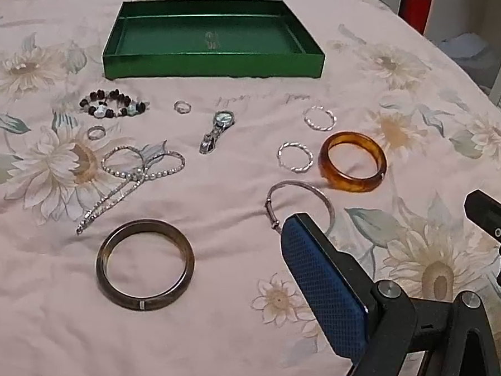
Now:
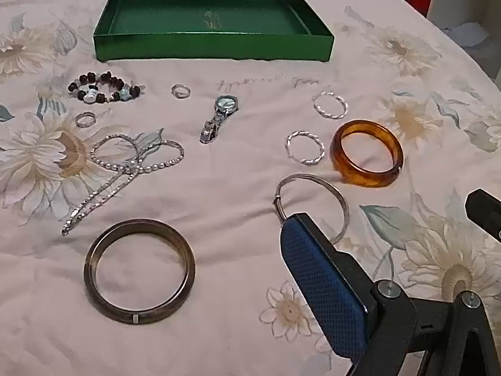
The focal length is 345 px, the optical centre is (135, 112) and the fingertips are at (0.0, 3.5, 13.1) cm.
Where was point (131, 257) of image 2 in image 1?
[137, 253]
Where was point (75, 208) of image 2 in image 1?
[88, 210]
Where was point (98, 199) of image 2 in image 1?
[108, 203]
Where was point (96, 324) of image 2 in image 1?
[106, 312]
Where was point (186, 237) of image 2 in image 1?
[186, 235]
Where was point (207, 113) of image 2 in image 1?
[206, 126]
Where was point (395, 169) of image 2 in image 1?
[378, 176]
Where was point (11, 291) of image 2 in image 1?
[30, 284]
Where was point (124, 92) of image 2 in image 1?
[131, 108]
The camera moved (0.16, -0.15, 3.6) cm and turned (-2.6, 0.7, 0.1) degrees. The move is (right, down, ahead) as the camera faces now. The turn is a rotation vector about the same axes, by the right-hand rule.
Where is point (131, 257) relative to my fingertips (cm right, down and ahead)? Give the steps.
In image 1: (137, 253)
Lens distortion: small
Corrected for the turn = (137, 253) rotated by (2.6, -0.7, -0.1) degrees = (133, 235)
Shift in y = 235 − 257 = -22 px
Pixels from centre = 235 − 112 = 123 px
Depth = (focal length × move down − pixels from centre × move ahead) ÷ shift = (345 × (-0.15) − 123 × 3.6) ÷ (-22) = (-51.75 − 442.8) ÷ (-22) = -494.55 ÷ (-22) = 22.5 cm
Right of the camera ≈ -0.3 cm
Down from the camera ≈ 10.1 cm
Offset = (right, down, depth) − fingertips = (-0.3, 10.1, 22.5) − (0.0, 3.5, 13.1) = (-0.3, 6.6, 9.4) cm
Between the fingers? no
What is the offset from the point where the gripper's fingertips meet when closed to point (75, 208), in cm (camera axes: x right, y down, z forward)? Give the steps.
In image 1: (88, 210)
Lens distortion: small
Corrected for the turn = (88, 210) rotated by (2.6, -0.7, -0.1) degrees = (84, 194)
Shift in y = 194 − 208 = -14 px
Pixels from centre = 194 − 112 = 82 px
Depth = (focal length × move down − pixels from centre × move ahead) ÷ shift = (345 × (-0.15) − 82 × 3.6) ÷ (-14) = (-51.75 − 295.2) ÷ (-14) = -346.95 ÷ (-14) = 24.8 cm
Right of the camera ≈ -4.5 cm
Down from the camera ≈ 7.2 cm
Offset = (right, down, depth) − fingertips = (-4.5, 7.2, 24.8) − (0.0, 3.5, 13.1) = (-4.5, 3.7, 11.7) cm
Between the fingers? no
